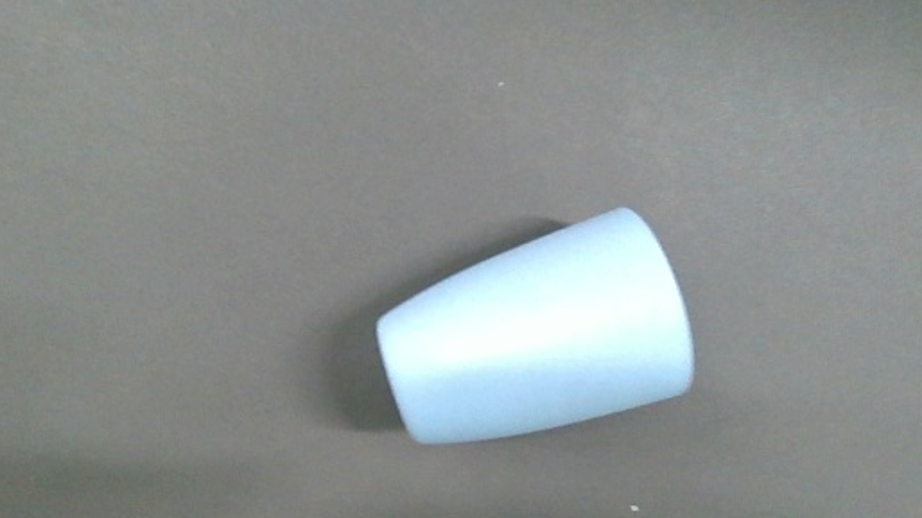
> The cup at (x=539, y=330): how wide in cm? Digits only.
7
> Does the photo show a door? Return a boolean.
False
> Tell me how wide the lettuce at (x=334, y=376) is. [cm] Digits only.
No lettuce visible
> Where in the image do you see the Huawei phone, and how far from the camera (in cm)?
No Huawei phone in view
